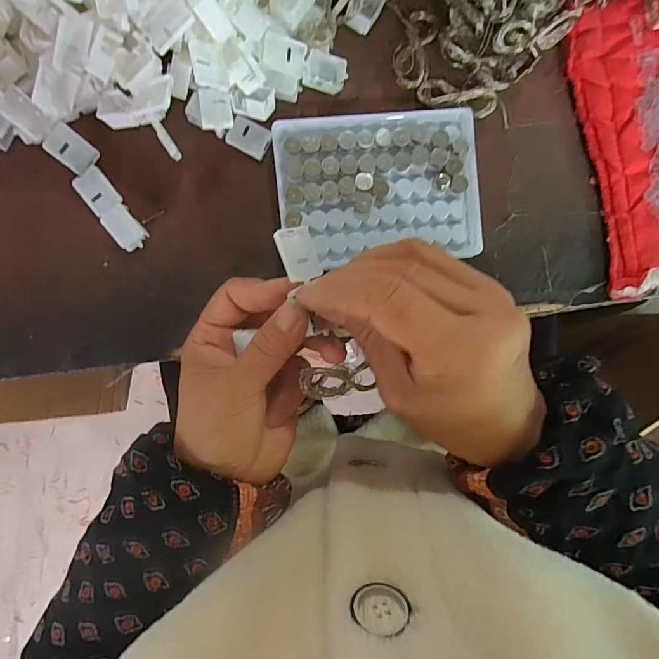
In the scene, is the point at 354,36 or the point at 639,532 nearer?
the point at 639,532

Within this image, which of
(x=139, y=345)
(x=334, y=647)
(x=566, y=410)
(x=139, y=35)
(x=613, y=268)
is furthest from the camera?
(x=613, y=268)

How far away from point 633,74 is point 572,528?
303 mm

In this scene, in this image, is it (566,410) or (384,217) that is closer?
(566,410)

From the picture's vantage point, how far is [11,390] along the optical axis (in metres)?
0.738

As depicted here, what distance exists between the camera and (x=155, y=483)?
0.719 ft

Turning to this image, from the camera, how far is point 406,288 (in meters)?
0.177

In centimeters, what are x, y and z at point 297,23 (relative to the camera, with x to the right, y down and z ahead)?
(-2.0, -18.8, 27.3)

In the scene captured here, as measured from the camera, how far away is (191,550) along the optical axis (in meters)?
0.231

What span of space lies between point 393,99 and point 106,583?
34.5 cm

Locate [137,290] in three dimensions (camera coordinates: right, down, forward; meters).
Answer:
(-0.127, -0.025, 0.287)

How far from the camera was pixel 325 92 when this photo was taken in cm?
29.5

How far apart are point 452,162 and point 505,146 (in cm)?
5.4

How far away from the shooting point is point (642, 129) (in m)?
0.312

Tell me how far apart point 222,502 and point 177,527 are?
2.6 centimetres

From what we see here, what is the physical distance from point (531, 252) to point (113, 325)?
293 millimetres

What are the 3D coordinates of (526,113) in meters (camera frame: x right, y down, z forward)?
(0.137, -0.150, 0.312)

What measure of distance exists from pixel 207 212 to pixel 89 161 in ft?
0.263

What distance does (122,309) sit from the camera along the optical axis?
288 mm

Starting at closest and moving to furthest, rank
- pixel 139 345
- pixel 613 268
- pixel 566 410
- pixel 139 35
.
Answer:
1. pixel 566 410
2. pixel 139 35
3. pixel 139 345
4. pixel 613 268

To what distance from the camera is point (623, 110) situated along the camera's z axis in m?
0.311

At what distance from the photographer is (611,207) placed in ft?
1.031

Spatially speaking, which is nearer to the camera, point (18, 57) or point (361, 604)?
point (361, 604)
